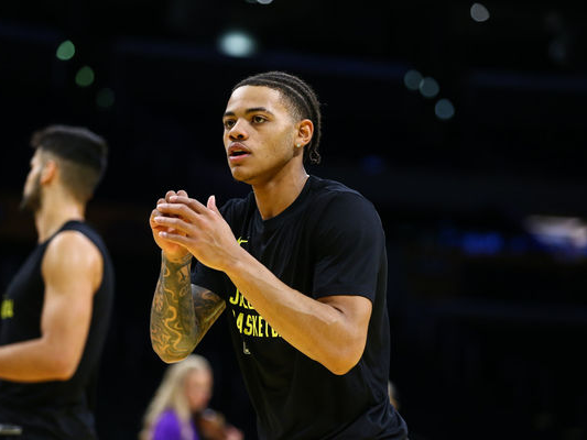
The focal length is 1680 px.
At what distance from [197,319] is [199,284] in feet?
0.55

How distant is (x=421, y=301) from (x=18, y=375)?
2688 centimetres

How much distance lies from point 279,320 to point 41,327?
255 centimetres

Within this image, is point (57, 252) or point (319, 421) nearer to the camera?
point (319, 421)

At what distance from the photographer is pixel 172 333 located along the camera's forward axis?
16.5ft

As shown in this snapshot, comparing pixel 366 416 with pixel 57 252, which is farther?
pixel 57 252

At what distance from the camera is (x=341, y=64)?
39667 mm

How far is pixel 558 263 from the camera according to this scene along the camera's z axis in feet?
117

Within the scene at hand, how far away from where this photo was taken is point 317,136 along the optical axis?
5.31 metres

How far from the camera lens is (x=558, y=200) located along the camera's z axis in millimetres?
38582

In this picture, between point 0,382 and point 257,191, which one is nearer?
point 257,191

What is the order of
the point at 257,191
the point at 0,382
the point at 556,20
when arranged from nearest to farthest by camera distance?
the point at 257,191 < the point at 0,382 < the point at 556,20

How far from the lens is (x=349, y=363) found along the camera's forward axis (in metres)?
4.22

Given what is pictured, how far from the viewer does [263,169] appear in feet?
15.6

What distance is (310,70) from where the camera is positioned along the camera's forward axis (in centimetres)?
3938

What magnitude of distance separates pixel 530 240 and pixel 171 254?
1240 inches

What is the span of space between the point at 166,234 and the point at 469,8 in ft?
104

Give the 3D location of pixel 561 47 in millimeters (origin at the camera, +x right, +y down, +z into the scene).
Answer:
(5298, -3412, 33295)

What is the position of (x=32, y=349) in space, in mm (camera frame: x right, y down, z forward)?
(-965, 478, 6199)

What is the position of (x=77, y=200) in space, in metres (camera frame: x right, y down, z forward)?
(-0.92, -0.08, 7.13)

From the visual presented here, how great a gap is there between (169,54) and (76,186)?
32017 millimetres

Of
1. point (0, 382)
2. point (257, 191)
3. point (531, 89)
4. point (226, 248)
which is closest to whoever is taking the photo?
point (226, 248)

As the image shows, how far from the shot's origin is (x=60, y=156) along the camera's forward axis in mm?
7172
